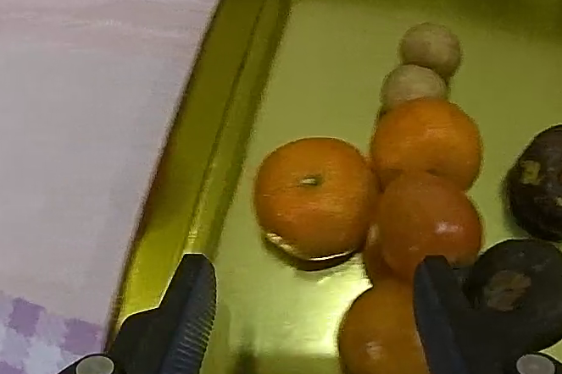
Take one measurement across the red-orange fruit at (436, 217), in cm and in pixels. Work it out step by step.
Physical size ≈ 3.0 cm
Edges: (379, 233), (475, 207)
Size in the image = √((475 - 379)² + (233 - 207)²) = 99 px
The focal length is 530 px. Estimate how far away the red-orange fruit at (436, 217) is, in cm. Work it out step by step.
Distance from the camera = focal length × physical size / size in the image = 530 × 3.0 / 99 = 16.1 cm
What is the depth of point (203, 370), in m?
0.16
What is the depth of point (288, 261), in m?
0.18
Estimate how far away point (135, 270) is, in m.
0.13
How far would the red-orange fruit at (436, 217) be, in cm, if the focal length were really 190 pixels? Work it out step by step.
Distance from the camera = focal length × physical size / size in the image = 190 × 3.0 / 99 = 5.8 cm
